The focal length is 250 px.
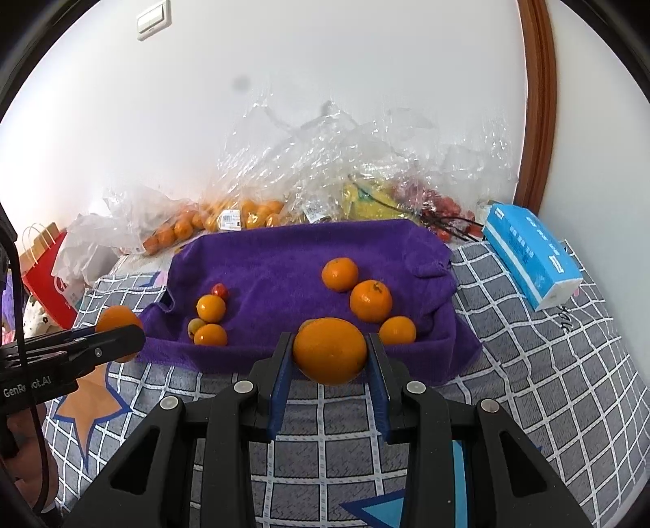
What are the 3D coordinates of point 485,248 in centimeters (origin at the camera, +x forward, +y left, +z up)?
(30.8, -22.2, 4.0)

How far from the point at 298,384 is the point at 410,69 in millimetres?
519

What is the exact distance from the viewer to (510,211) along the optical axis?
27.8 cm

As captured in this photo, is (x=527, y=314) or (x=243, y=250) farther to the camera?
(x=243, y=250)

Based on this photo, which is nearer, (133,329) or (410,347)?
(133,329)

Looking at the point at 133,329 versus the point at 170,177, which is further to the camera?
the point at 170,177

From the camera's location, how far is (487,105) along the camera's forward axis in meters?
0.35

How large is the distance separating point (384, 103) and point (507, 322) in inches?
16.09

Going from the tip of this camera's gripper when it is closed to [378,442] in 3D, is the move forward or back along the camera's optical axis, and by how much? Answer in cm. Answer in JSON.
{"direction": "forward", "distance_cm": 3.9}

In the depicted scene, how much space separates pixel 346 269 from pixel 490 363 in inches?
7.30

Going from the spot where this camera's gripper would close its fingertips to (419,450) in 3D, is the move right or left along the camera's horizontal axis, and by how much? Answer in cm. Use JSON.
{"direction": "right", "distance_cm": 2.2}

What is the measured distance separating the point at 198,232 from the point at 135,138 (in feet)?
0.95

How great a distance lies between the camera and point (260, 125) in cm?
33.4

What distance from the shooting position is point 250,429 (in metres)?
0.07

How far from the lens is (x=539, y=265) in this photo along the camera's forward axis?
219 mm

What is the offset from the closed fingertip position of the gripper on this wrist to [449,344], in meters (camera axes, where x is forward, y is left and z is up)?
(0.063, -0.101, -0.021)

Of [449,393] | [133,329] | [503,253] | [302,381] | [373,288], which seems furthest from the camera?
[503,253]

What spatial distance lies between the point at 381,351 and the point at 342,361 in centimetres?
1.7

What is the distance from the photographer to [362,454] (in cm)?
16.2

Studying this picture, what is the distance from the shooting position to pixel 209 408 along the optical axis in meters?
0.07

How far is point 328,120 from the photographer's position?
1.270 feet

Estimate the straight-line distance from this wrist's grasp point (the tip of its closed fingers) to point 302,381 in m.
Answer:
0.11

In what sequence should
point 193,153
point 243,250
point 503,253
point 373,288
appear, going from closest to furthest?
point 373,288, point 503,253, point 243,250, point 193,153

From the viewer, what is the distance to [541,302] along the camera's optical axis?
0.720 ft

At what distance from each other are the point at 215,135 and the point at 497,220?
1.694ft

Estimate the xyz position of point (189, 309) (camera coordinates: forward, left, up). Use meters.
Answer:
(0.289, 0.183, -0.042)

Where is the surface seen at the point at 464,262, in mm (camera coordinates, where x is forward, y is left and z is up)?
(310, -185, 20)
